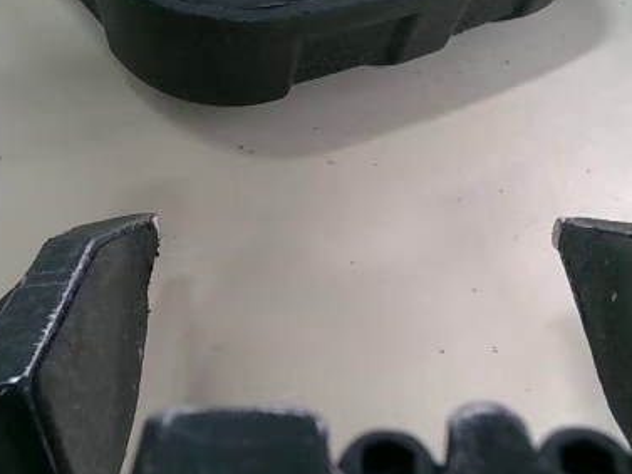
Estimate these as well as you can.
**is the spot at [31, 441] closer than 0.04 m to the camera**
No

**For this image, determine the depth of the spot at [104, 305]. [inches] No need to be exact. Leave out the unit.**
3

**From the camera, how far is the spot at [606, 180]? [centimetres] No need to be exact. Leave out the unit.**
16

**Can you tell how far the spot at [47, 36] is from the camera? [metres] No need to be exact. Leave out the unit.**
0.15

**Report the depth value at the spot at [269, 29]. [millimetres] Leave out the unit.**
127

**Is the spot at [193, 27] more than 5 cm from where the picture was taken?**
Yes

